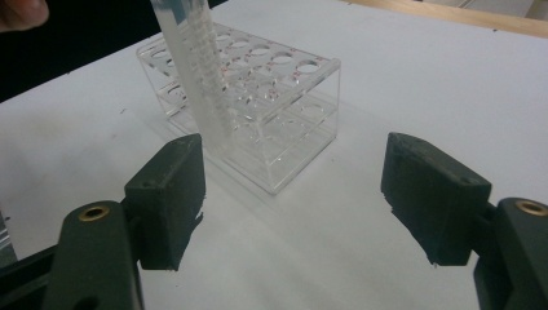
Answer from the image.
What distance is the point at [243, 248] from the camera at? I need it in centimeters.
about 18.5 cm
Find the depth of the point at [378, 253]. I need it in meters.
about 0.172 m
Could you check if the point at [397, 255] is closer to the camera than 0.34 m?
yes
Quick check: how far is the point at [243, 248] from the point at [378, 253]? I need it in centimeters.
about 8.5 cm
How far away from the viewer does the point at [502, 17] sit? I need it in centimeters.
about 39.2 cm
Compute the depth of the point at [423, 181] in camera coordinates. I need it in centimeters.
about 7.9 cm
